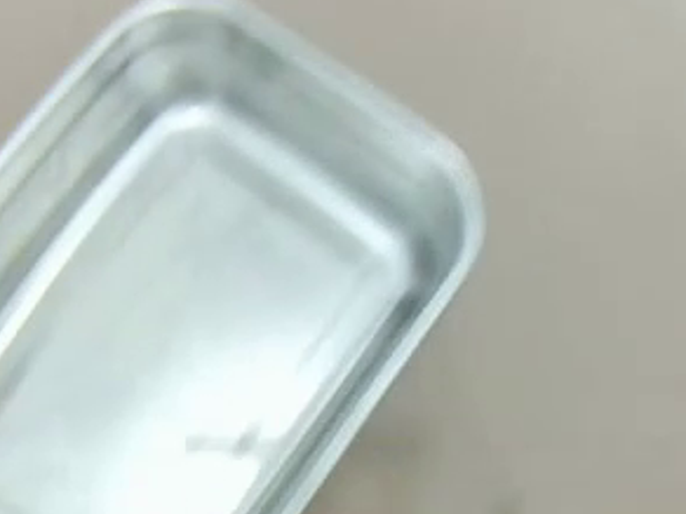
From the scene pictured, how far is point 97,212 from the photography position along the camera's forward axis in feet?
0.949

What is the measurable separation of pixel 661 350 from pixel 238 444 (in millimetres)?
152

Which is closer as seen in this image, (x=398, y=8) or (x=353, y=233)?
(x=353, y=233)

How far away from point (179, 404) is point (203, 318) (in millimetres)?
30

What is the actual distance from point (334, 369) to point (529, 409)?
6.8 cm

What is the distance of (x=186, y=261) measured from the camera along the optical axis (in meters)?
0.287

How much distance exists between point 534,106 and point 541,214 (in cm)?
4.3

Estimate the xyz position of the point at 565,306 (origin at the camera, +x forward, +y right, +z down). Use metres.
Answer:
(0.291, 0.077, 0.016)

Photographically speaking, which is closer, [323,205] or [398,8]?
[323,205]

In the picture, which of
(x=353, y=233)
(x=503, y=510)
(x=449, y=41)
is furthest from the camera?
(x=449, y=41)

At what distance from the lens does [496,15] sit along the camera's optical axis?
1.050 feet

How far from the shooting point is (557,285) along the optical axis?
0.962 ft

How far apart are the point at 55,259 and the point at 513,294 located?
0.159 m

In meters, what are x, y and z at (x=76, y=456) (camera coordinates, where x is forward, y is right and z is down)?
(0.267, -0.089, 0.063)

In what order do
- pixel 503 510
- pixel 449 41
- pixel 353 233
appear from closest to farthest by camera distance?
pixel 503 510
pixel 353 233
pixel 449 41

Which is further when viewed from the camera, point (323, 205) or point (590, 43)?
point (590, 43)

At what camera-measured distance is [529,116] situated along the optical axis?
0.310 metres

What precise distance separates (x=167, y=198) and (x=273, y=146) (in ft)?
0.134

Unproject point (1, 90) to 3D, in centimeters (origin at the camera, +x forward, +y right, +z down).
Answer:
(29.9, -12.8, -6.5)

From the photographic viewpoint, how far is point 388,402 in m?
0.278

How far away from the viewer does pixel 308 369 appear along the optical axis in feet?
0.918

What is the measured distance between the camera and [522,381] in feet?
0.929

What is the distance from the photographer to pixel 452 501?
0.271 m
